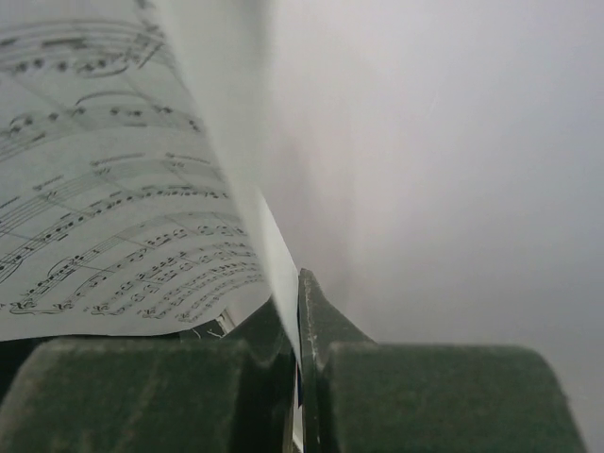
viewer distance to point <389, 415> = 1.2 inches
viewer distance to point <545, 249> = 8.8 inches
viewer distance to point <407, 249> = 12.1 inches
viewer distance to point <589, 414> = 9.6 inches
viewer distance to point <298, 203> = 16.6 inches
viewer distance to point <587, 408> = 9.5 inches
